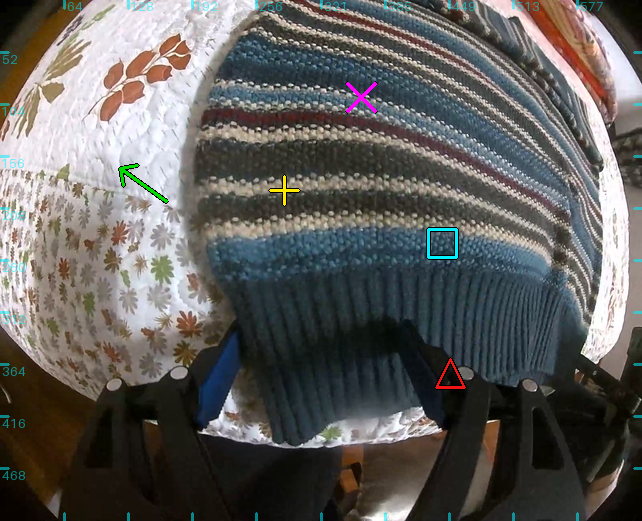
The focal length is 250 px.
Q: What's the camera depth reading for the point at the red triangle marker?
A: roughly 7.0 cm
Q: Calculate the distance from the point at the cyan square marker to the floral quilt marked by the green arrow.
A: roughly 18.0 cm
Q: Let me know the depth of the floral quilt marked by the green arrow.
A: roughly 9.6 cm
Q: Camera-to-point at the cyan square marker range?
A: roughly 11.3 cm
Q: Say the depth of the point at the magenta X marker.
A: roughly 10.3 cm
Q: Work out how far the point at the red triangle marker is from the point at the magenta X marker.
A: roughly 12.8 cm
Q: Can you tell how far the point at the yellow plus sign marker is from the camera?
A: roughly 10.1 cm
